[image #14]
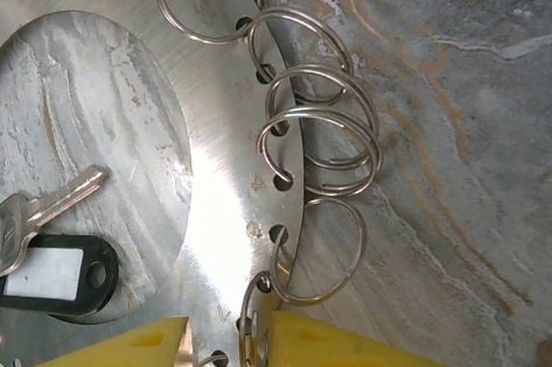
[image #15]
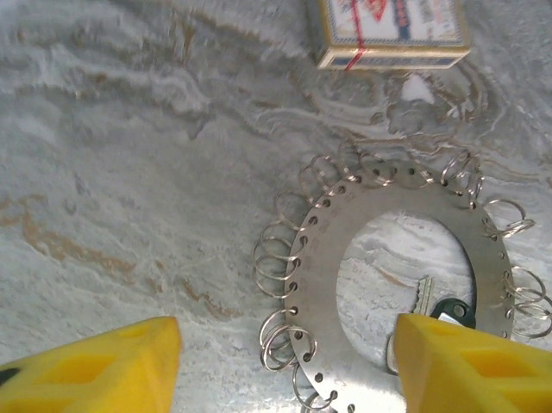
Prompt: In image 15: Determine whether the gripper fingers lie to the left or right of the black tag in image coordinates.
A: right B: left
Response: B

